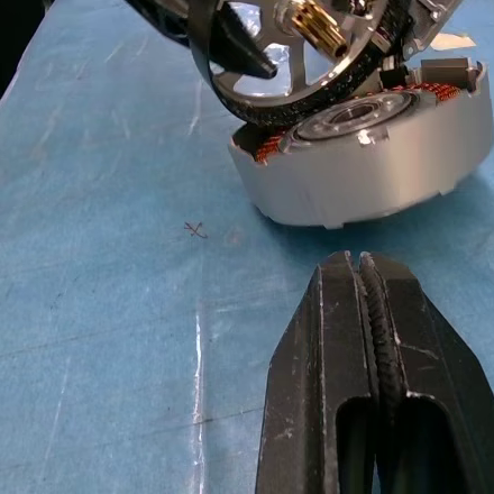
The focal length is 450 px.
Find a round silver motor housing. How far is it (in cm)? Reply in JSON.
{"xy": [373, 156], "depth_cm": 12.8}
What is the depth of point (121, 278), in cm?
17.6
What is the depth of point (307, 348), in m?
0.070
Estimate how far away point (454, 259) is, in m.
0.164
